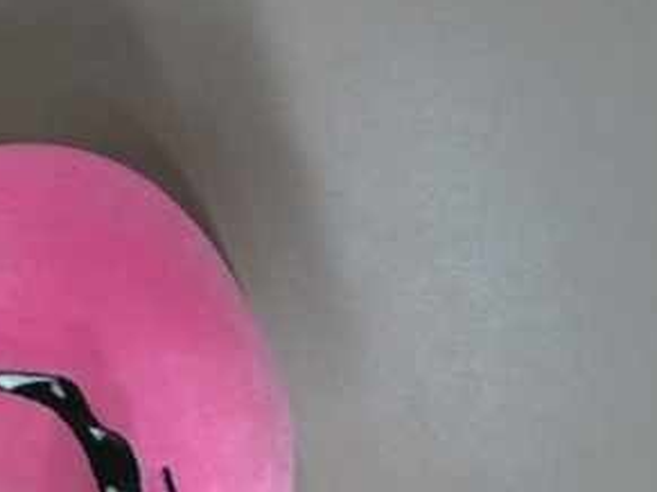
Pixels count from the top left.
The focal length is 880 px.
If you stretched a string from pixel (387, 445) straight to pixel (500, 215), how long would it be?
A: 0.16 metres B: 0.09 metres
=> B
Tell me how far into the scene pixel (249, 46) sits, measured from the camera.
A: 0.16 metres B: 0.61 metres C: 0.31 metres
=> C
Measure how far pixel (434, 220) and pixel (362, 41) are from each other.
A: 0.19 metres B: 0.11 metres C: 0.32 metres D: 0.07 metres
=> D
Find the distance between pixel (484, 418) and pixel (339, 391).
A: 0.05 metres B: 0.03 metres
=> A
